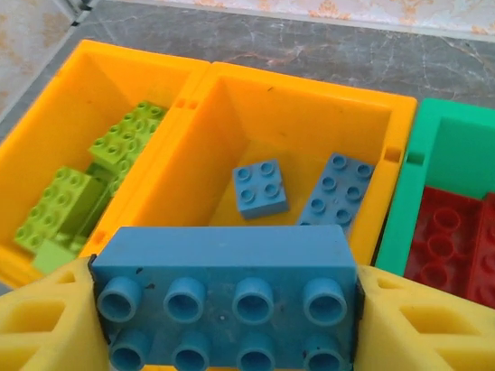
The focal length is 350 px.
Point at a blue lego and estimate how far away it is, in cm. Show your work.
Location: (192, 298)
Endpoints: (97, 297), (355, 297)
Span in the image = 355 - 97 = 258 px
Real span: about 5.6 cm
Distance = focal length * real span / span in the image = 350 * 5.6 / 258 = 7.6 cm
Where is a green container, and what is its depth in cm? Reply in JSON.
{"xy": [463, 145], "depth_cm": 16.9}
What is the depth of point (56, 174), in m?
0.27
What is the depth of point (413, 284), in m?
0.08
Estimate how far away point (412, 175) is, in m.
0.15
